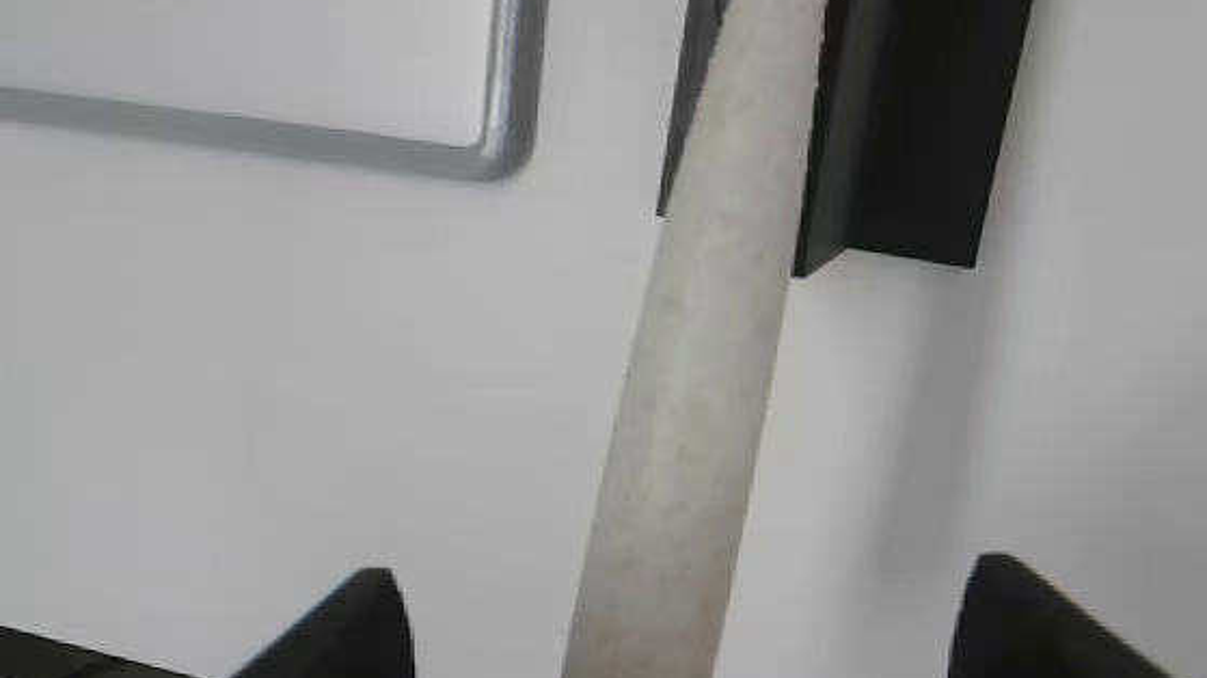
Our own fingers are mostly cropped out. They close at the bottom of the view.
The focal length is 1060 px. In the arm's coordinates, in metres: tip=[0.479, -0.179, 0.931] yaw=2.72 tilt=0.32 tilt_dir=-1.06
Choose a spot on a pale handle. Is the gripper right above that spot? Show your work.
Pale handle: pixel (679, 424)
Spot straight below the gripper: (704, 615)
Offset right in the picture ≈ -0.003 m
Offset up in the picture ≈ 0.024 m
Picture right, in the arm's axes = (cos(yaw), sin(yaw)) = (cos(2.72), sin(2.72)) = (-0.912, 0.409)
Picture up, in the arm's axes = (-sin(yaw), cos(yaw)) = (-0.409, -0.912)
Move = offset right · picture right + offset up · picture up = -0.003 · (-0.912, 0.409) + 0.024 · (-0.409, -0.912) = (-0.007, -0.023) m
New position = tip + move = (0.479, -0.179) + (-0.007, -0.023) = (0.472, -0.202) m
Distance to move = √((-0.007)² + (-0.023)²) = 0.024 m
Lined up (within 0.02 m)? 0.024 ≥ 0.02, so no
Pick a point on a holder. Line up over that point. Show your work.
Holder: pixel (916, 100)
Spot straight below the gripper: (704, 615)
Offset right in the picture ≈ 0.018 m
Offset up in the picture ≈ 0.068 m
Picture right, in the arm's axes = (cos(yaw), sin(yaw)) = (cos(2.72), sin(2.72)) = (-0.912, 0.409)
Picture up, in the arm's axes = (-sin(yaw), cos(yaw)) = (-0.409, -0.912)
Move = offset right · picture right + offset up · picture up = 0.018 · (-0.912, 0.409) + 0.068 · (-0.409, -0.912) = (-0.044, -0.055) m
New position = tip + move = (0.479, -0.179) + (-0.044, -0.055) = (0.435, -0.234) m
Distance to move = √((-0.044)² + (-0.055)²) = 0.070 m
Lined up before moving (within 0.02 m)? 0.070 ≥ 0.02, so no
